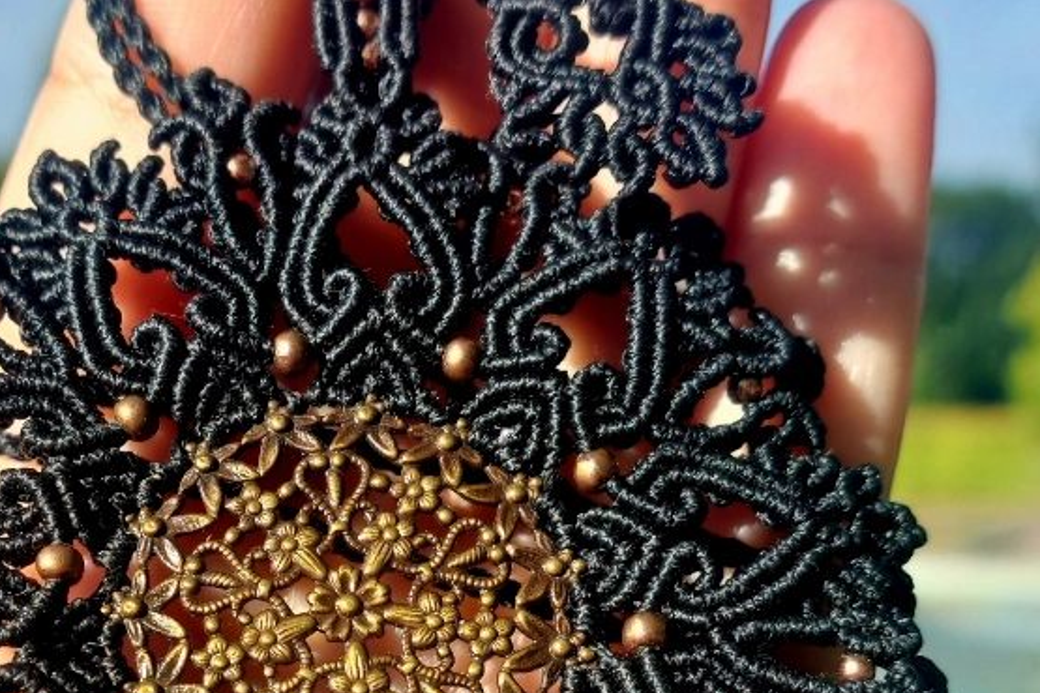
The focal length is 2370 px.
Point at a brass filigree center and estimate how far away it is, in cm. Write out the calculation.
Position in the image: (349, 617)
Endpoints: (113, 598), (585, 643)
Span in the image = sqrt((585 - 113)**2 + (643 - 598)**2) = 474 px
Actual span ~ 3.4 cm
Distance = focal length * actual span / span in the image = 2370 * 3.4 / 474 = 17.0 cm
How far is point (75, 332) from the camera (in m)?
0.169
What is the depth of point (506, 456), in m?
0.172
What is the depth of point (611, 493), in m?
0.170
